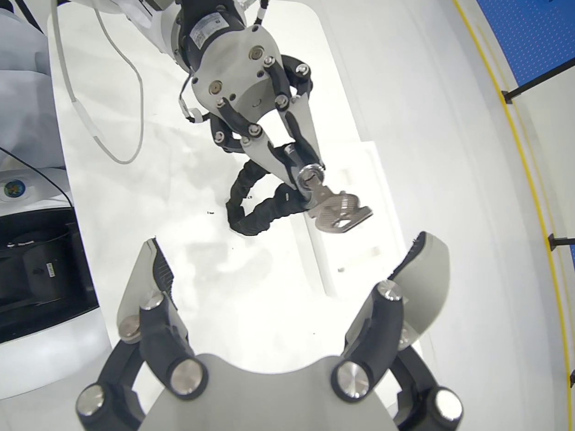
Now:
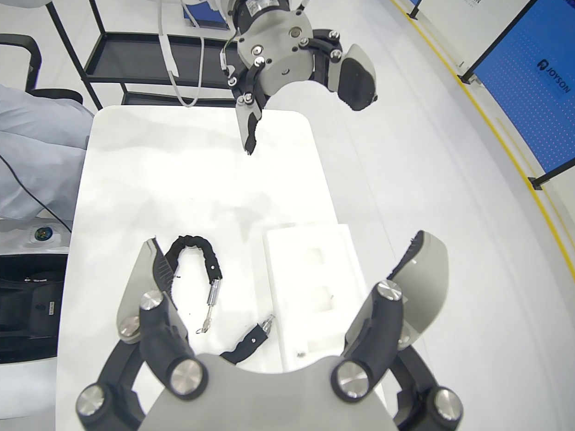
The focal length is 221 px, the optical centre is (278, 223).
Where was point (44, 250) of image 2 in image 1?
[21, 208]
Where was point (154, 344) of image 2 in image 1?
on the gripper
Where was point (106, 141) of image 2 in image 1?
[72, 52]
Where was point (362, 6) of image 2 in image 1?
out of view
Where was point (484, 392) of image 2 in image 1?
[451, 284]
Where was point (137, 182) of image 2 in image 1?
[129, 104]
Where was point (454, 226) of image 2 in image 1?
[434, 142]
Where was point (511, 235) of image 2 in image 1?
[481, 149]
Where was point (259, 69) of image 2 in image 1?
moved
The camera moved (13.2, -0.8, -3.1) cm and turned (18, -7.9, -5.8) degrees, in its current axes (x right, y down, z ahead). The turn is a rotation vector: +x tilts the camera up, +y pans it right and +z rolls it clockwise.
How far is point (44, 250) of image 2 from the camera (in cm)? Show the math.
Match in image 1: (21, 208)
Lens distortion: too large to triangulate
Estimated depth ≈ 64.1 cm
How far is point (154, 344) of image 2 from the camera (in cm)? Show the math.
Match in image 1: it moves with the camera, so can't triangulate
Estimated depth ≈ 6.5 cm
